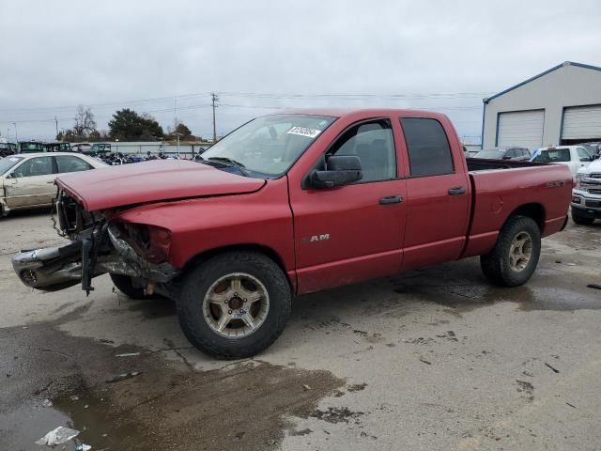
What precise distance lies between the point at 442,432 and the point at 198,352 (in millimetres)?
1993

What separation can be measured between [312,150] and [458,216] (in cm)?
180

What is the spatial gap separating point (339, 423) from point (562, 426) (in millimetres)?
1331

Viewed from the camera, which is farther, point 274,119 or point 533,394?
point 274,119

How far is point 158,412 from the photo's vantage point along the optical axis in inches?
126

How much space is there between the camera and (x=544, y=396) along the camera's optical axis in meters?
3.34

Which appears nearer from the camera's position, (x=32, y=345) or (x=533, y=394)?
(x=533, y=394)

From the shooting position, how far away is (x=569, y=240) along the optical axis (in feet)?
28.9

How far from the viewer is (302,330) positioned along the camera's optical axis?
4.53m

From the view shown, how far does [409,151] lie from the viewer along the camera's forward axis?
4652 millimetres

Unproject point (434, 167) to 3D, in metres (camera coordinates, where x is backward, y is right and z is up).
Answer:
(-4.83, 1.29, 0.56)

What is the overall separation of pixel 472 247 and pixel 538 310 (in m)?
0.89

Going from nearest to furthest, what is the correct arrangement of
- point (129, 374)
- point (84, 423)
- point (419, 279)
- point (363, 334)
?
point (84, 423) < point (129, 374) < point (363, 334) < point (419, 279)

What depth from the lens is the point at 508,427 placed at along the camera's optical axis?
2994mm

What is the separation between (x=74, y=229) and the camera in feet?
14.9

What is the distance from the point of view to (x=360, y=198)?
4.22 m

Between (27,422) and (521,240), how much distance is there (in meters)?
5.10

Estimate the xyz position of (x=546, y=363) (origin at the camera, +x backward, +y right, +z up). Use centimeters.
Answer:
(-384, 188, -106)

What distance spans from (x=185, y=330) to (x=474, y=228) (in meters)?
3.13

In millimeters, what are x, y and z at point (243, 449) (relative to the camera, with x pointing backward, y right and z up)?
(-2797, -317, -1251)

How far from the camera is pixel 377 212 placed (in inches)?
170

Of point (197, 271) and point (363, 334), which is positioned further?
point (363, 334)

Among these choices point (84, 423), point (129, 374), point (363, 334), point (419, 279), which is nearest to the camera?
point (84, 423)
